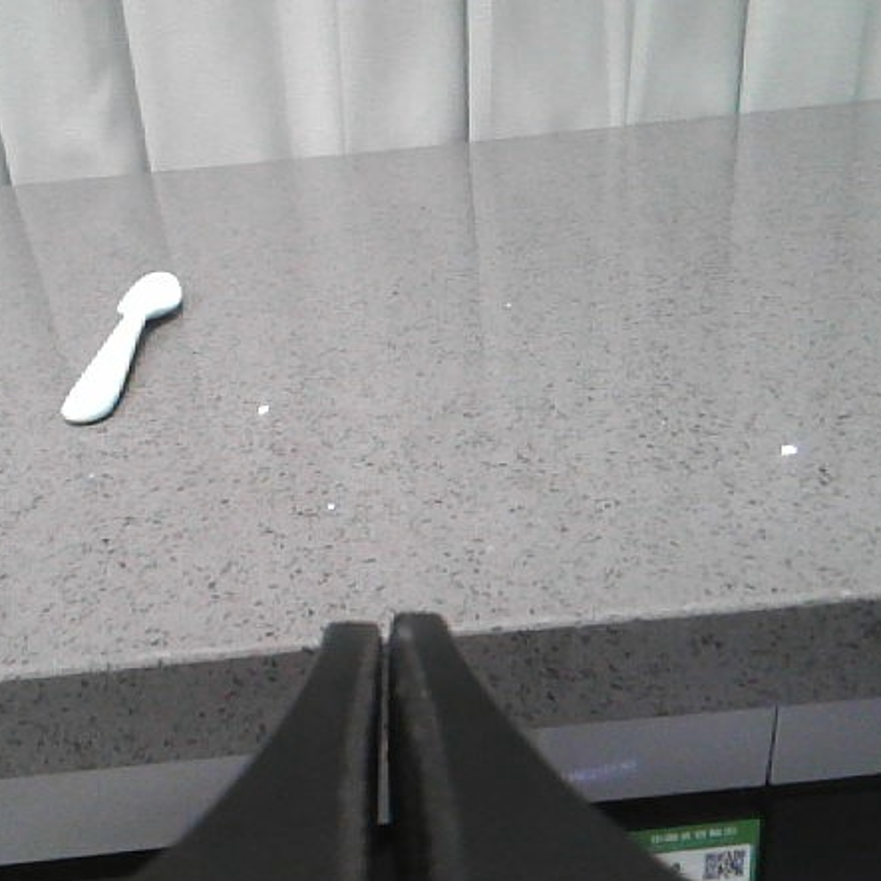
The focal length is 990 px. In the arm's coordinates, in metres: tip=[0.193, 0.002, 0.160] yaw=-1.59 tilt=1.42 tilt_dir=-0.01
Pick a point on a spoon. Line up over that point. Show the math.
Spoon: at (122, 347)
Spot straight below the gripper: below the picture
Gap right in the picture ~ -0.119 m
Gap up in the picture ~ 0.337 m
Picture right, in the arm's axes = (cos(yaw), sin(yaw)) = (cos(-1.59), sin(-1.59)) = (-0.019, -1.000)
Picture up, in the arm's axes = (-sin(yaw), cos(yaw)) = (1.000, -0.019)
Move = gap right * picture right + gap up * picture up = -0.119 * (-0.019, -1.000) + 0.337 * (1.000, -0.019) = (0.339, 0.113) m
Goal = tip + move = (0.193, 0.002) + (0.339, 0.113) = (0.532, 0.115) m
Distance to move = sqrt(0.339**2 + 0.113**2) = 0.357 m
Lined up before moving (within 0.02 m)? 0.357 >= 0.02, so no
